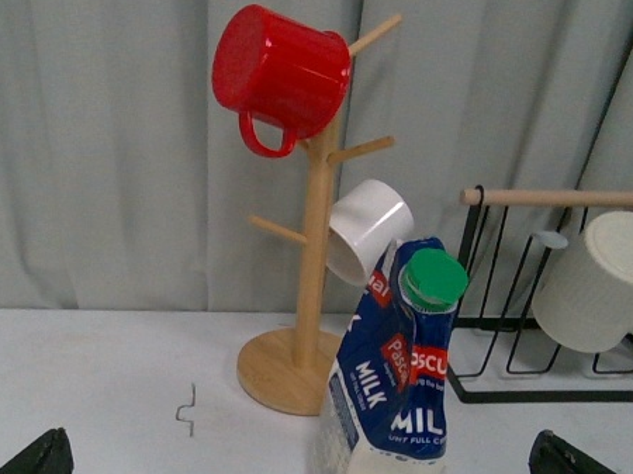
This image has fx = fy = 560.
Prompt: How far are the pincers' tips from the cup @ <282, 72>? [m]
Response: 0.303

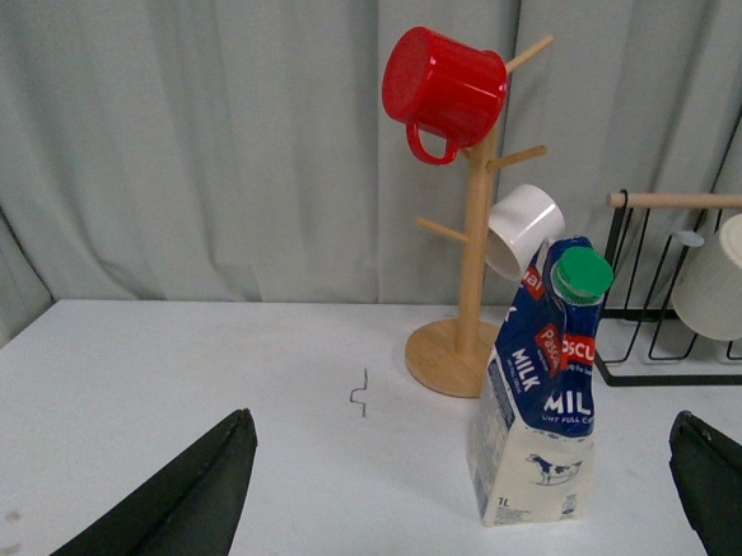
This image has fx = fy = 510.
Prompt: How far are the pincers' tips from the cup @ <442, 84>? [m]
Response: 0.303

